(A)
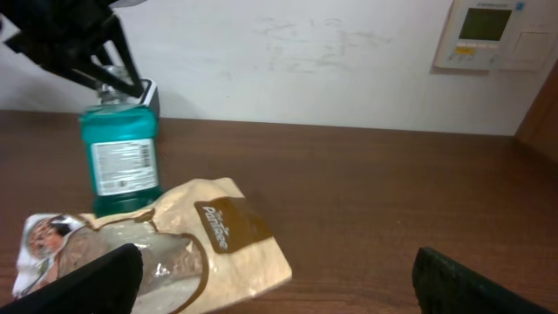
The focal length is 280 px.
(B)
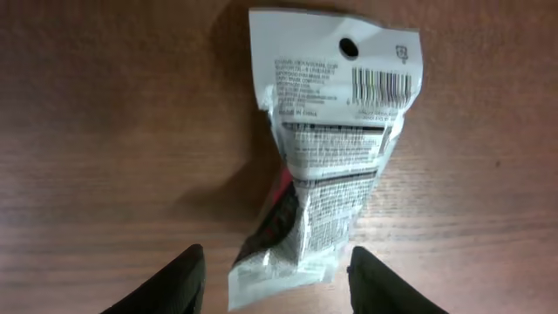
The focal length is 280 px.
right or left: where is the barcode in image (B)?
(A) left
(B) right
B
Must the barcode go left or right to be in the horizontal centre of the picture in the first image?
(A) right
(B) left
A
